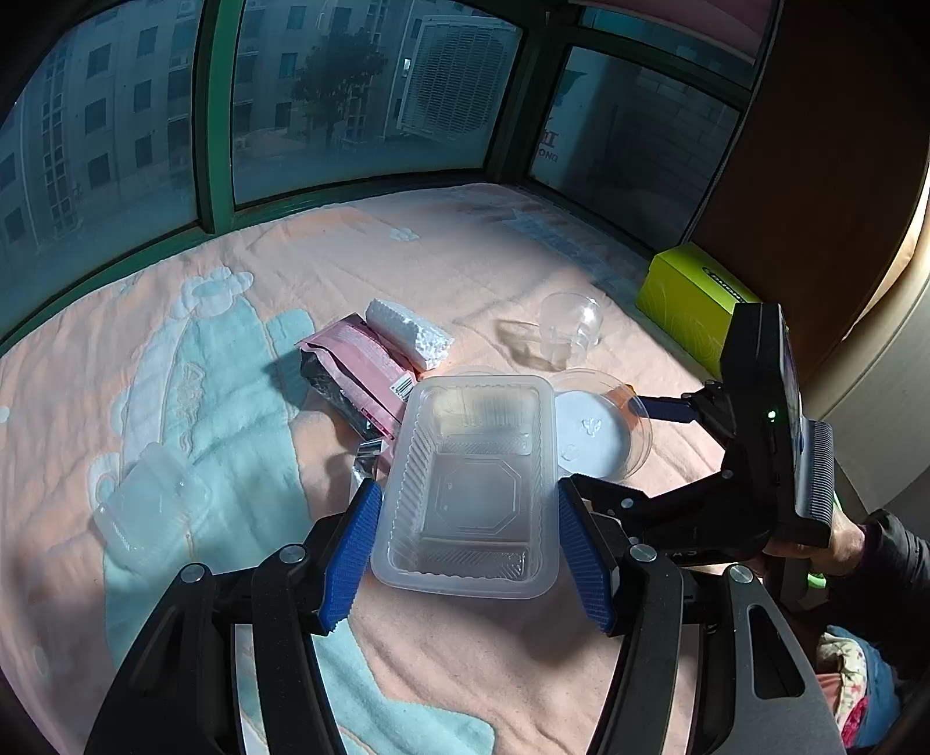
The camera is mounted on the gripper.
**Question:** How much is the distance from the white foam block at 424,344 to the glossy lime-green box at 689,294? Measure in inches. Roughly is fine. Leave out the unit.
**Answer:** 14

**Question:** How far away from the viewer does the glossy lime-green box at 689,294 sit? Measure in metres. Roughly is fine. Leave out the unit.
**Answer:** 0.37

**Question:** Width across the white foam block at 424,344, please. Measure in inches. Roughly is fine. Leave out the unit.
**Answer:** 1

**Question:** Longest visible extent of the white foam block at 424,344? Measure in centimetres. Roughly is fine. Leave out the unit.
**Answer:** 7

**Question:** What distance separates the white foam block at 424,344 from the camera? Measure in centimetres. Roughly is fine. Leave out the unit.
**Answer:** 24

